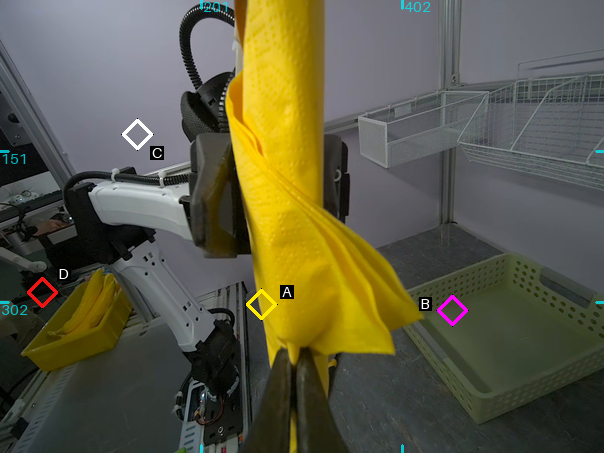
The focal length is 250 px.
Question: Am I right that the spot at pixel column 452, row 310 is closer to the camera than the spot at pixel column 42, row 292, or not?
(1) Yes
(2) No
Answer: 1

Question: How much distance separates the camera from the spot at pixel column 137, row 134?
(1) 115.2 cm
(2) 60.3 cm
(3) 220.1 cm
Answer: 2

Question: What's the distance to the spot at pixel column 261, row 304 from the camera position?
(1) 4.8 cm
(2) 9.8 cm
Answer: 2

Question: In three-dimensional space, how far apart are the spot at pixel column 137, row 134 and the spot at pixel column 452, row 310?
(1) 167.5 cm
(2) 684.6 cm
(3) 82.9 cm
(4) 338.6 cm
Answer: 3

